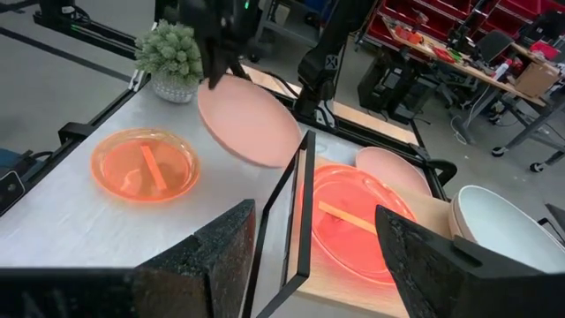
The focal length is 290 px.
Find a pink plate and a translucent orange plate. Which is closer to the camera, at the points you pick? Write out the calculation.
Pink plate: pixel (377, 162), depth ≈ 68.2 cm
Translucent orange plate: pixel (144, 160), depth ≈ 45.5 cm
Depths: 45.5 < 68.2
Closer to the camera: translucent orange plate
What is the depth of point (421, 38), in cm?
280.4
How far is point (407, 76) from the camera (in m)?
2.677
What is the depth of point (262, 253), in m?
0.420
